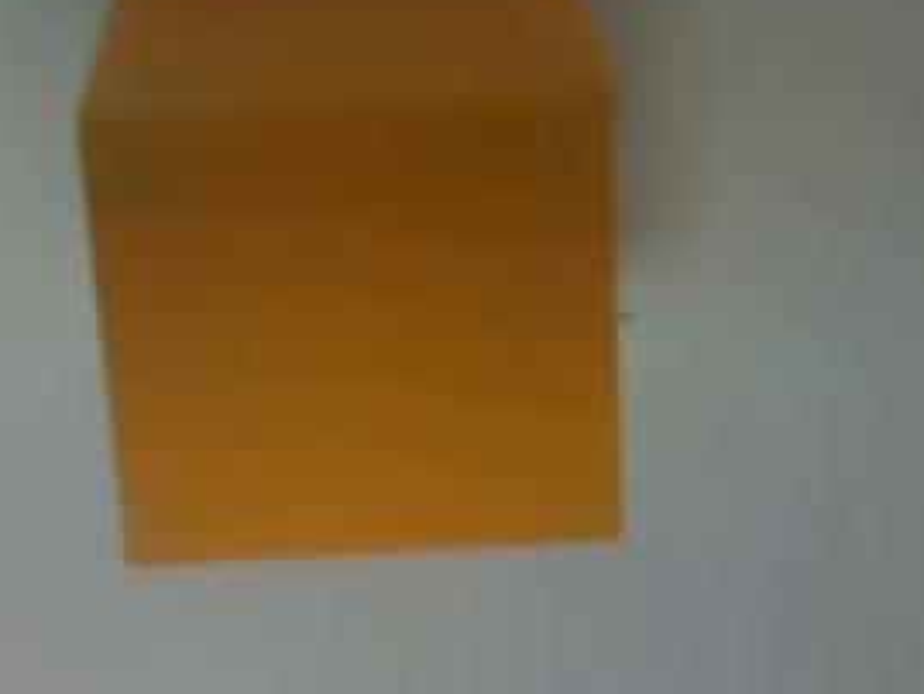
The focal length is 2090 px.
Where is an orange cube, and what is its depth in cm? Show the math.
Location: (341, 135)
Opposite edges: (93, 258), (611, 229)
Size in the image = √((611 - 93)² + (258 - 229)²) = 519 px
Physical size ≈ 3.9 cm
Depth = focal length · physical size / size in the image = 2090 · 3.9 / 519 = 15.7 cm
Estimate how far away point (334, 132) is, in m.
0.156
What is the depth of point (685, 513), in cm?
21.4
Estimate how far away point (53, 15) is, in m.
0.196
